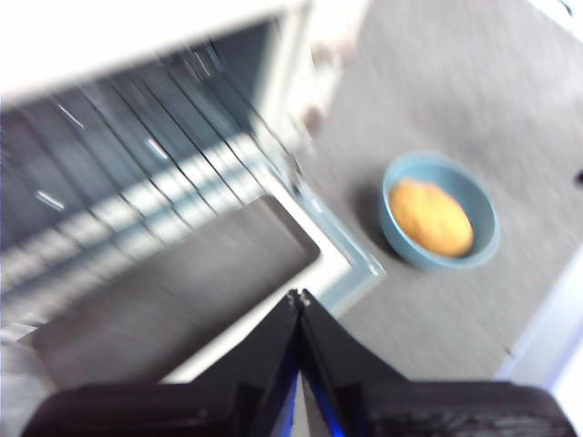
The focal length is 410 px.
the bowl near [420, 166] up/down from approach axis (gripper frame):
Down by 30 millimeters
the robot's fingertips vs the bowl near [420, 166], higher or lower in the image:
Lower
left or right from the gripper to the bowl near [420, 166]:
Right
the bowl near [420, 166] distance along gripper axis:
325 millimeters
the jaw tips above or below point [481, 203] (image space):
Below
